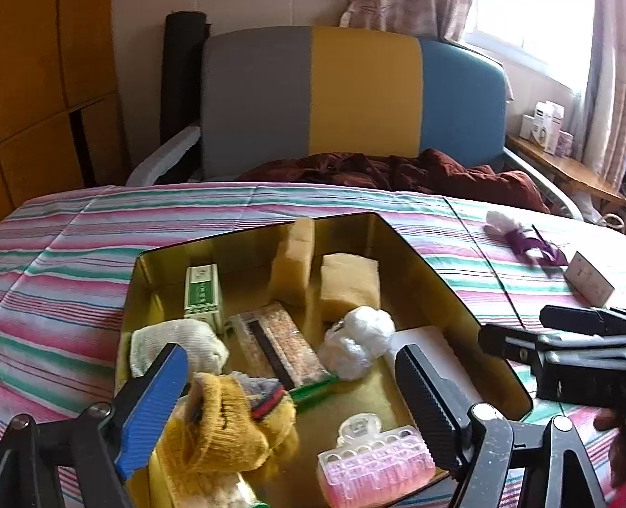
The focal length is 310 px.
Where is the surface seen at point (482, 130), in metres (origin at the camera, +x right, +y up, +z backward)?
(0.632, 0.455, -0.947)

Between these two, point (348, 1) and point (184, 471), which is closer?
point (184, 471)

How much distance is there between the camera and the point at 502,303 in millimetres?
318

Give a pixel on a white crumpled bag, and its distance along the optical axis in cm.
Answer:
(357, 338), 23.1 cm

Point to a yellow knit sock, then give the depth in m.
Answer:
[222,433], 0.142 m

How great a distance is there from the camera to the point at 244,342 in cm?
24.4

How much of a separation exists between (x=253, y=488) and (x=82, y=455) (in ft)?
0.53

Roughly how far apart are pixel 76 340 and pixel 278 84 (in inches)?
36.69

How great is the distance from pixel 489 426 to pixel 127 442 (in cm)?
9.7

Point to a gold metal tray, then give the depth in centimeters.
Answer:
(442, 286), 26.1 centimeters

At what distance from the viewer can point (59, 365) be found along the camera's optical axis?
21.5 cm

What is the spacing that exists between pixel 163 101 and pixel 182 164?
0.959 feet

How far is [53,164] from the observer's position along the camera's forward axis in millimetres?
734

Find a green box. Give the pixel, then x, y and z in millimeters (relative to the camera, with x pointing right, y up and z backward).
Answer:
(205, 293), at (-100, -37, -271)

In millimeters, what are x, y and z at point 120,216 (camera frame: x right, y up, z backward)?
(-321, 66, -442)

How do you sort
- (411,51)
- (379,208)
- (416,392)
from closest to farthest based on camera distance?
(416,392) → (379,208) → (411,51)

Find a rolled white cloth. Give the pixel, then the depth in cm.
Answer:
(179, 334), 21.5 cm

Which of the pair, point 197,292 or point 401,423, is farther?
point 197,292

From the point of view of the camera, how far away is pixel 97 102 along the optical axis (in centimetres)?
91.8

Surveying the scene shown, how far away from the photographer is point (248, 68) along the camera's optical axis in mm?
879

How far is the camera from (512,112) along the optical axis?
1.18 metres

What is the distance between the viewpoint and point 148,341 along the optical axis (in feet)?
0.68
